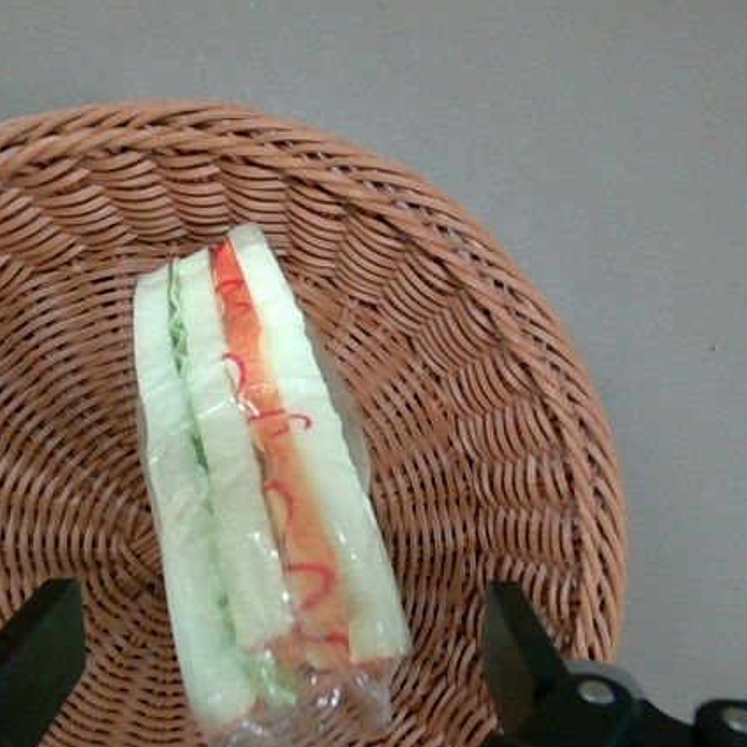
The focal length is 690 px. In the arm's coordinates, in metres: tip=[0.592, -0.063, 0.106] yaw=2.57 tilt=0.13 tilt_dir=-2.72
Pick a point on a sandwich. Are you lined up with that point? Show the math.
Sandwich: at (256, 497)
Where the gripper would land: (288, 592)
Error right in the image ≈ -0.007 m
Error up in the image ≈ 0.024 m
Image right, in the arm's axes = (cos(yaw), sin(yaw)) = (cos(2.57), sin(2.57)) = (-0.841, 0.541)
Image up, in the arm's axes = (-sin(yaw), cos(yaw)) = (-0.541, -0.841)
Move = error right × image right + error up × image up = -0.007 × (-0.841, 0.541) + 0.024 × (-0.541, -0.841) = (-0.007, -0.024) m
Target = tip + move = (0.592, -0.063) + (-0.007, -0.024) = (0.585, -0.087) m
Distance to move = √((-0.007)² + (-0.024)²) = 0.025 m
Lined up (within 0.02 m)? 0.025 ≥ 0.02, so no
